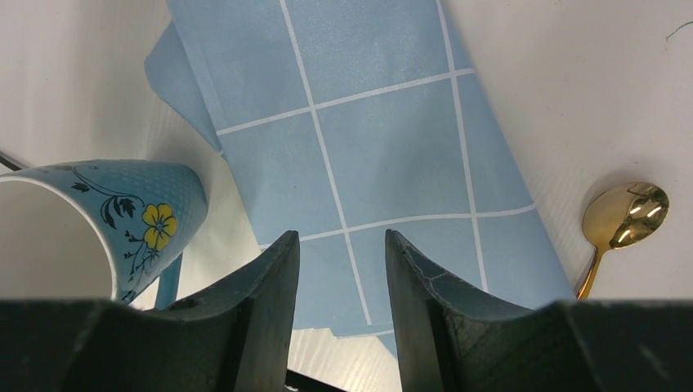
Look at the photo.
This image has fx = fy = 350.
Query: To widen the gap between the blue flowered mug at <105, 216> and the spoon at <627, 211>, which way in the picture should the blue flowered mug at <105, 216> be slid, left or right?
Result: left
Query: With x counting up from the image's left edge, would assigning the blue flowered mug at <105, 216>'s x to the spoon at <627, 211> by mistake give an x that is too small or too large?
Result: too small
